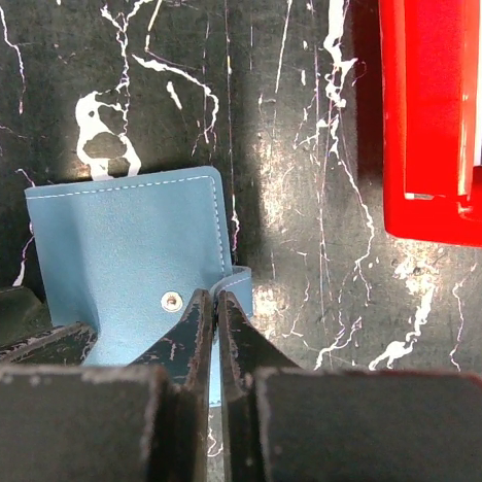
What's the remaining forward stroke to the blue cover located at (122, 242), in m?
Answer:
Approx. 0.024 m.
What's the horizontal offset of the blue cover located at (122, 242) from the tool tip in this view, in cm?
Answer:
That's 3.7 cm left.
